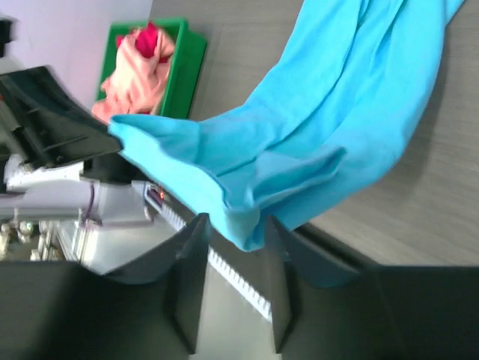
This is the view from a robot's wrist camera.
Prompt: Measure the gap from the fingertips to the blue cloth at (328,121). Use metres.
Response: 0.224

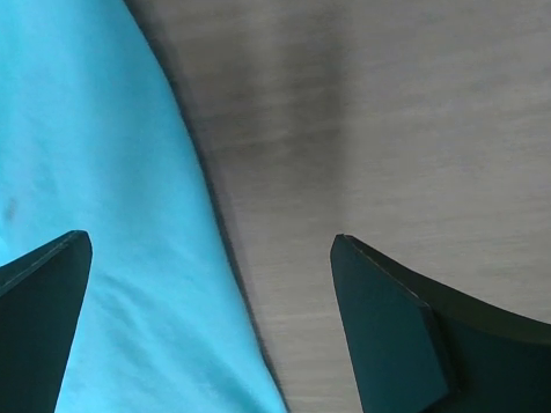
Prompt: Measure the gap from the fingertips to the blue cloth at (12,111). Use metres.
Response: 0.112

